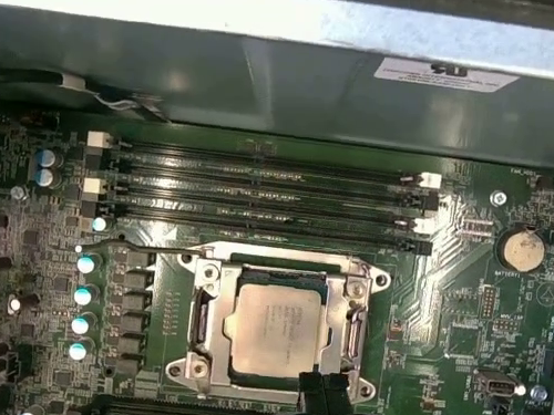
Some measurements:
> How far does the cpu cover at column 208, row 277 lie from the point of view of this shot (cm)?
Roughly 21 cm.
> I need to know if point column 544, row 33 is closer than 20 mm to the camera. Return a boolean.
false
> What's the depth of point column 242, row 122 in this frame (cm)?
It's about 20 cm away.
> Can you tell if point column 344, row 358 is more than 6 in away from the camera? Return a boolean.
true
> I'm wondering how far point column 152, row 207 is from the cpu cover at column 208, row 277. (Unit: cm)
4 cm or so.
